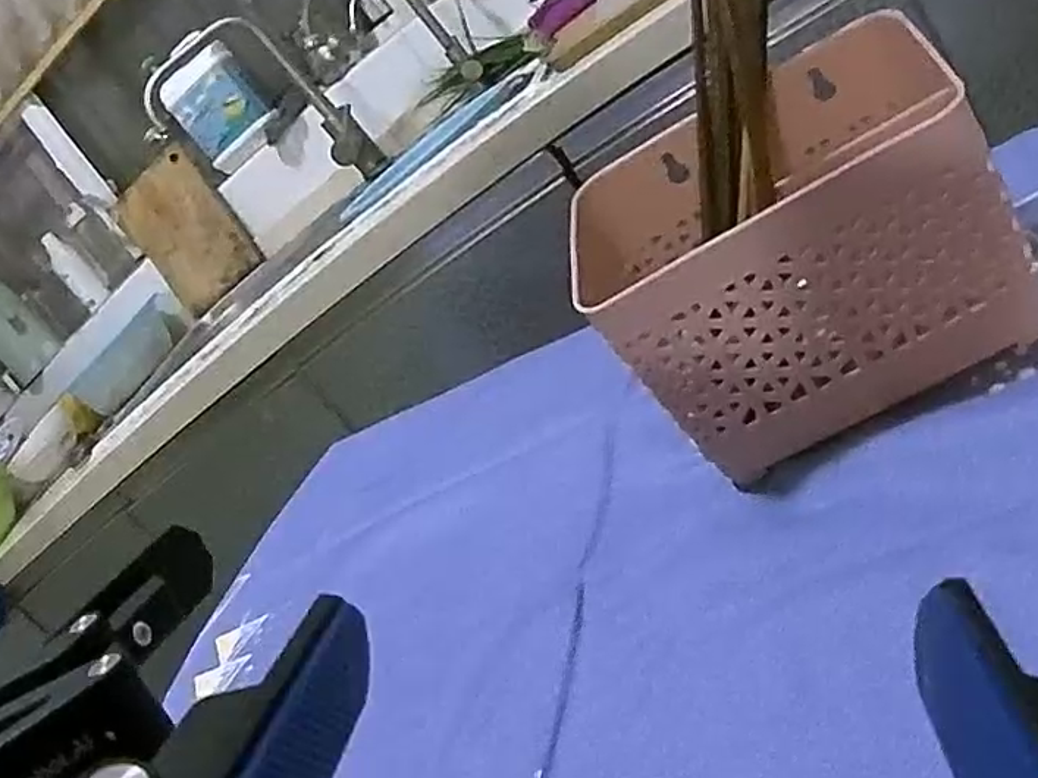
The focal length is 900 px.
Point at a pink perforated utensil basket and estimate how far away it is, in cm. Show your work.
Pixel: (891, 267)
Opposite edges: (610, 346), (990, 159)
Apparent size = √((990 - 610)² + (346 - 159)²) = 424 px
Actual size ≈ 15.5 cm
Depth = focal length × actual size / apparent size = 900 × 15.5 / 424 = 32.9 cm
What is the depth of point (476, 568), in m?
0.46
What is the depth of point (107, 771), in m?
0.07
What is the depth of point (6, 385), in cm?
157.9
